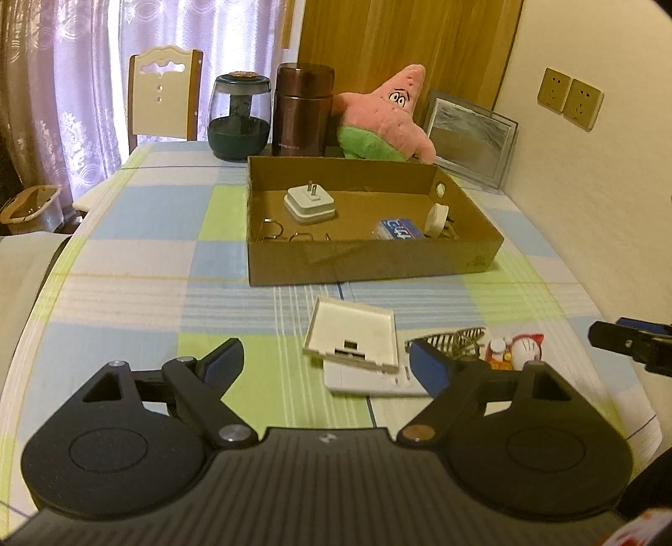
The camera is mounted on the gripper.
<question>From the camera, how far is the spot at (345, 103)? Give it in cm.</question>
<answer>56.6 cm.</answer>
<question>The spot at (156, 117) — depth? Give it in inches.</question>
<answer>41.2 in.</answer>
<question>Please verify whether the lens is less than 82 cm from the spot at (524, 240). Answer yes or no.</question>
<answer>Yes.</answer>
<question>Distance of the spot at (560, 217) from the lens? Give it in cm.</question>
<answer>49.6 cm.</answer>
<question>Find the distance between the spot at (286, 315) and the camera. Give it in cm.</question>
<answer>32.5 cm.</answer>
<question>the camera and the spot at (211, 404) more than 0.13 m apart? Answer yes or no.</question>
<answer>No.</answer>
